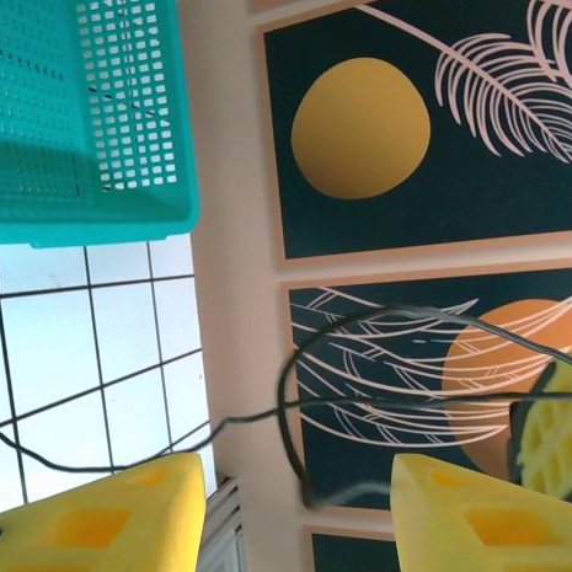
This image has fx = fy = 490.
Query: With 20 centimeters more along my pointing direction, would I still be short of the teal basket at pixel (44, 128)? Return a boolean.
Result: True
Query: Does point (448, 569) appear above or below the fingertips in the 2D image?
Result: Below.
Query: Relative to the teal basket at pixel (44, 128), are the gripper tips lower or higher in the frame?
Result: Lower.
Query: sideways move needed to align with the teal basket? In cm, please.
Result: Left 22.3 centimeters.
